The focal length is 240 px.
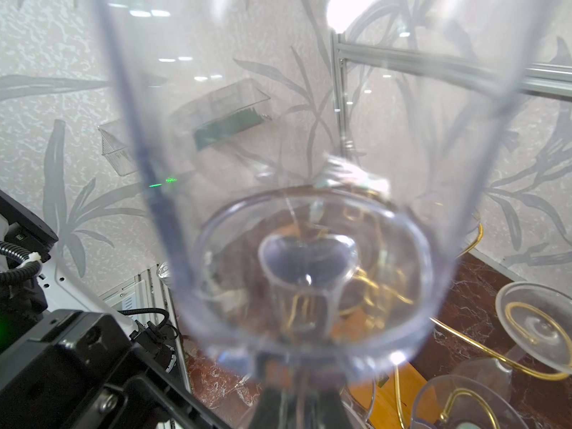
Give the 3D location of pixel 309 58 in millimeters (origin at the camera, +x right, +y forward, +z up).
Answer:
(76, 761, 459)

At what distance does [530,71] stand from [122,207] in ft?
2.997

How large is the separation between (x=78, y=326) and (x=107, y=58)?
0.601 metres

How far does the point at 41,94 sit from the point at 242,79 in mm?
428

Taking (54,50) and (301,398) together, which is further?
(54,50)

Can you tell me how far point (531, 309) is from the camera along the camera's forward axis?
0.193 m

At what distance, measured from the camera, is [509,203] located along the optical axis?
0.504 meters

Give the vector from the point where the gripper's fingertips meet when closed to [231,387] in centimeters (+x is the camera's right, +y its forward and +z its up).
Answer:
(-11.5, 41.1, -28.7)

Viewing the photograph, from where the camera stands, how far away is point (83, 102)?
0.540 m

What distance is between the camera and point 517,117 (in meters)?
0.432

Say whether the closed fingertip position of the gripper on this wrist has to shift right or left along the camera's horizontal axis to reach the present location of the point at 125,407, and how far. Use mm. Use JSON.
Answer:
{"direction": "left", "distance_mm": 77}

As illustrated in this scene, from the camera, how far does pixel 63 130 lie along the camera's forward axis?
54.6cm

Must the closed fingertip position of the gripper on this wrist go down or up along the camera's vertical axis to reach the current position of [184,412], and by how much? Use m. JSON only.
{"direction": "down", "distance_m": 0.034}

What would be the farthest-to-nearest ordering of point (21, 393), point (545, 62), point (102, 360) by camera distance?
point (545, 62) > point (102, 360) > point (21, 393)

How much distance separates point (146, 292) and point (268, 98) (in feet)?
2.147

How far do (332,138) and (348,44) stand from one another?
27.3 centimetres

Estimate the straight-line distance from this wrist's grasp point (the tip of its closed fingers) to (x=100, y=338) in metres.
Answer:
0.095

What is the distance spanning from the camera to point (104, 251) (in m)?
0.711

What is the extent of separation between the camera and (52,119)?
0.529 meters

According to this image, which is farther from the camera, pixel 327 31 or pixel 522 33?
pixel 327 31

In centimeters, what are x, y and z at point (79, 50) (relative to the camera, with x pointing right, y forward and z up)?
(-40.9, 50.0, 30.5)

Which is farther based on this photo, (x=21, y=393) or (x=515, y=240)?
(x=515, y=240)

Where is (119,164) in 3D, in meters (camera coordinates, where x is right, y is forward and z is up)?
(-0.418, 0.629, 0.117)

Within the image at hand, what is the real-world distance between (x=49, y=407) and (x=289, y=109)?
795 millimetres

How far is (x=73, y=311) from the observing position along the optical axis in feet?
0.400

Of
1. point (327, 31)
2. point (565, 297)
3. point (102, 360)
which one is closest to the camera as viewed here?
point (102, 360)

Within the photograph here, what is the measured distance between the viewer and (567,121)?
37.5 cm
